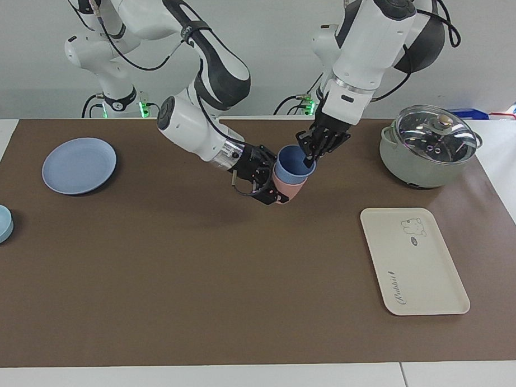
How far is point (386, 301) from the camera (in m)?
0.86
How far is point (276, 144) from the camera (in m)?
1.18
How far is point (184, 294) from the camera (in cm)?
87.5
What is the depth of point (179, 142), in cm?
68.3
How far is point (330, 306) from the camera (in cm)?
86.4
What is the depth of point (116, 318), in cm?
83.7
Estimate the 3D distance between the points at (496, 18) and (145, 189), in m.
1.85
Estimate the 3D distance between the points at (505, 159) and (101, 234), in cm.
133.4
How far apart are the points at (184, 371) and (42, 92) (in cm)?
170.3
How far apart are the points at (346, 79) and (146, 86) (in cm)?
150.6
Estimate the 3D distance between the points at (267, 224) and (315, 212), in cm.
15.3
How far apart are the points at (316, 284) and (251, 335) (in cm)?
21.5
